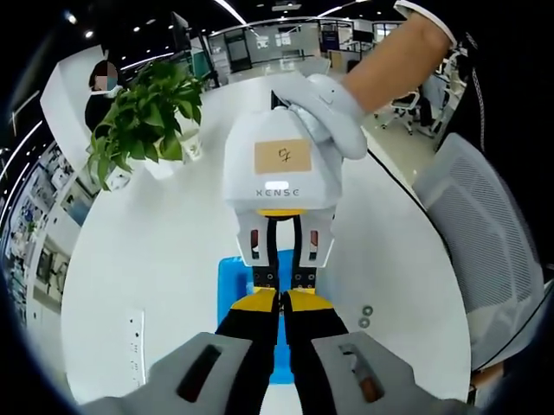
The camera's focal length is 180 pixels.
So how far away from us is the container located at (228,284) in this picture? approx. 22.9 cm
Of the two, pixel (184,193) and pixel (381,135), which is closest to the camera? pixel (184,193)
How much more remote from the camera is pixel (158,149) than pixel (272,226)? approx. 19.9 cm
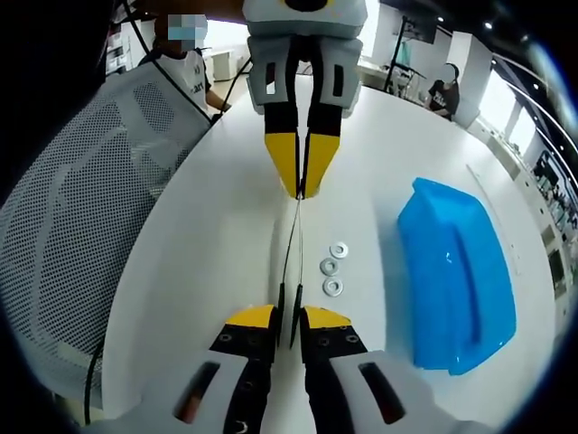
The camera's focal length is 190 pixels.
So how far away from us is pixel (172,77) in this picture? approx. 17.8 cm
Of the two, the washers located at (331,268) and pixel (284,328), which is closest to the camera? pixel (284,328)
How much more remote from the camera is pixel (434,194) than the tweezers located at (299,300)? approx. 2.4 cm
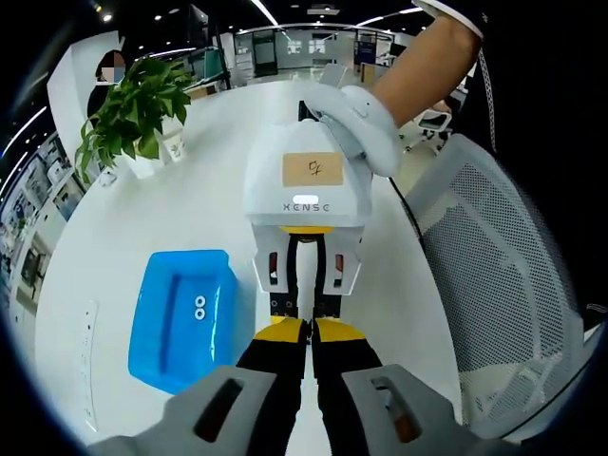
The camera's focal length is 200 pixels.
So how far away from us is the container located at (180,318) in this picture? approx. 20.3 cm
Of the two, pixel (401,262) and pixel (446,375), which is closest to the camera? pixel (446,375)
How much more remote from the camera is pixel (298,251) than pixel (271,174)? approx. 18.8 cm
